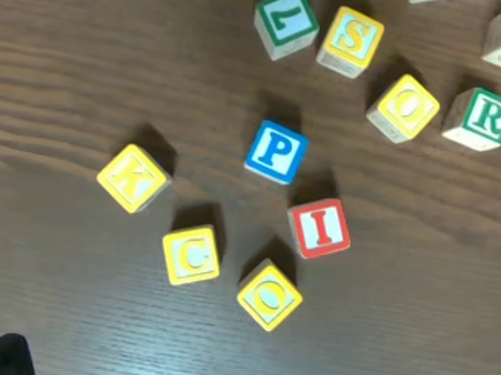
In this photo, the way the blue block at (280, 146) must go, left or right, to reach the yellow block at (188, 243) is left.
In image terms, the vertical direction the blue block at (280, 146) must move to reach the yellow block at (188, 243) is down.
